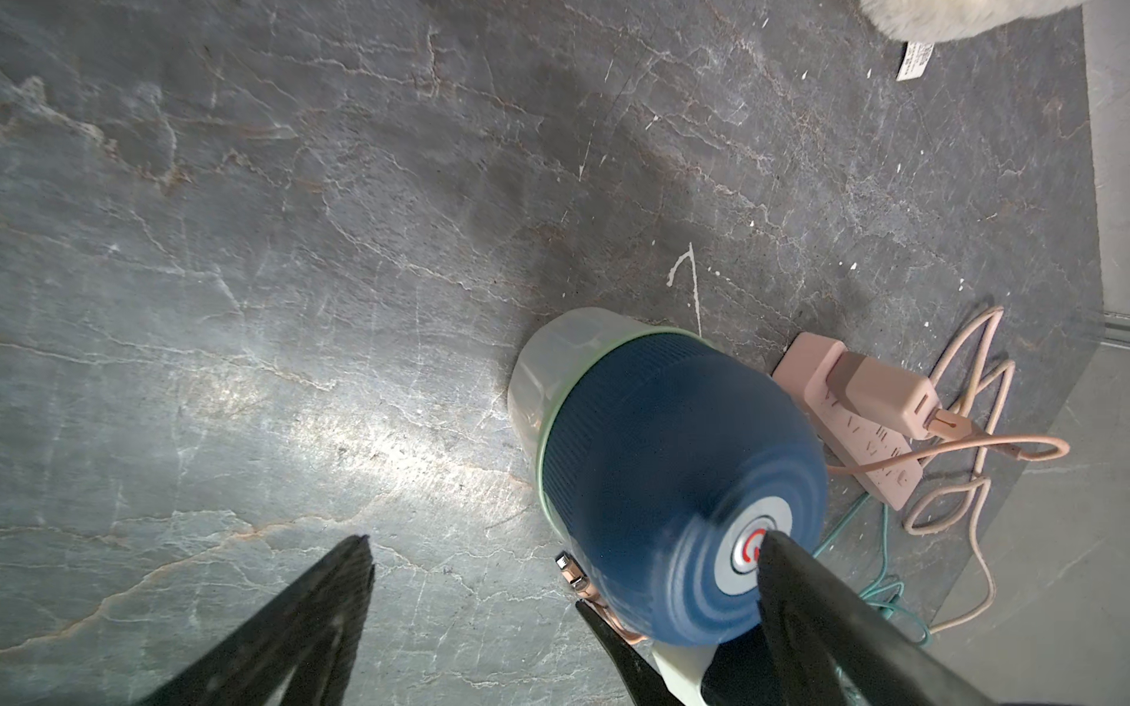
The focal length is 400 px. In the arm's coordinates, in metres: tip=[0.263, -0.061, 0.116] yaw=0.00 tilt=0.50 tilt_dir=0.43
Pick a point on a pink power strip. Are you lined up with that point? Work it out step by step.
Pink power strip: pixel (861, 442)
Going straight down, the gripper lands at: (465, 396)
Gap right in the image ≈ 0.284 m
Gap up in the image ≈ -0.076 m
Image right, in the arm's axes = (cos(yaw), sin(yaw)) = (cos(0.00), sin(0.00)) = (1.000, 0.000)
Image up, in the arm's axes = (-sin(yaw), cos(yaw)) = (0.000, 1.000)
Move = gap right × image right + gap up × image up = 0.284 × (1.000, 0.000) + (-0.076) × (0.000, 1.000) = (0.284, -0.076) m
Goal = tip + move = (0.263, -0.061) + (0.284, -0.076) = (0.547, -0.137) m
Distance to move = √(0.284² + (-0.076)²) = 0.294 m
Lined up (within 0.02 m)? 0.294 ≥ 0.02, so no
